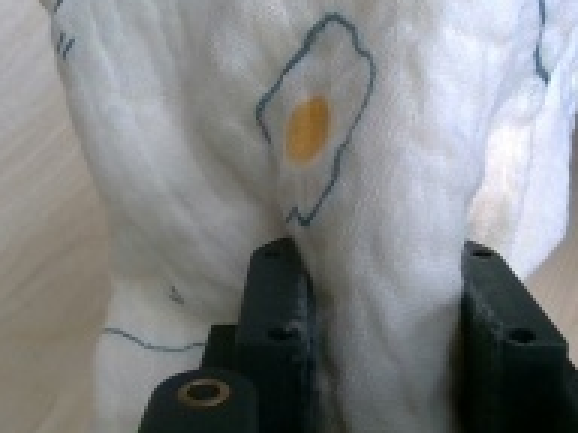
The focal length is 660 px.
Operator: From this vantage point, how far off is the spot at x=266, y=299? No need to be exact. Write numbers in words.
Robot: Nine centimetres.
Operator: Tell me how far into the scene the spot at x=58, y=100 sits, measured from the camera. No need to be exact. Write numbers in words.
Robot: Twenty-two centimetres.
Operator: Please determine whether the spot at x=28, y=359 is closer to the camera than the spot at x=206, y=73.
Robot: No.
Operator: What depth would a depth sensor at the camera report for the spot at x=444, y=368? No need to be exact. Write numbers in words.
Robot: Nine centimetres.
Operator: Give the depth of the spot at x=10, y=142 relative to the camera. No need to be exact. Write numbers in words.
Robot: Twenty-one centimetres.
